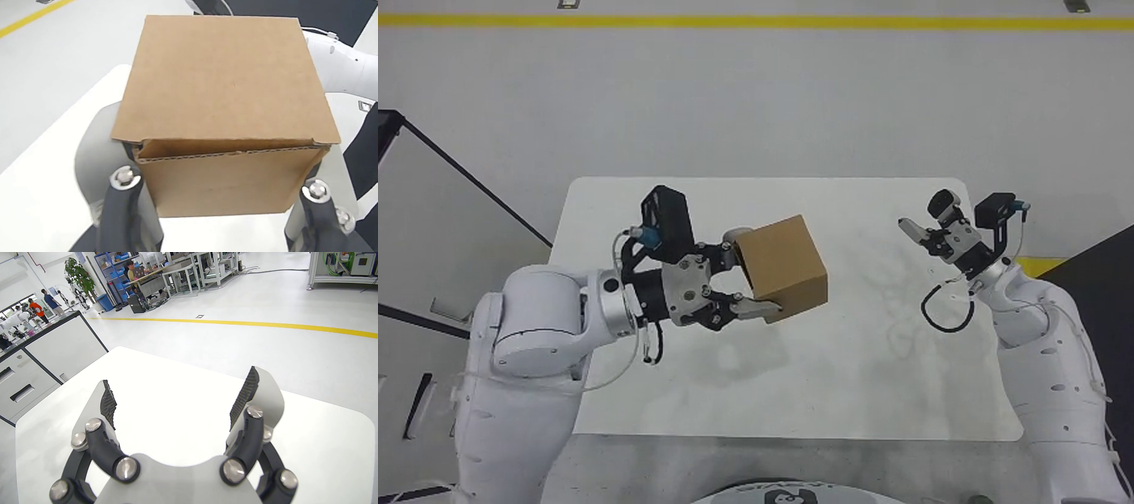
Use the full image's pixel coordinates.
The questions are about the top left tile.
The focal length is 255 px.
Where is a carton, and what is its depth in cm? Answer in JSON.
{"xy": [224, 120], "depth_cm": 9.1}
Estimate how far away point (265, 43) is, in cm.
11.7
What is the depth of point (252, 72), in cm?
10.5
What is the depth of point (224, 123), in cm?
9.1
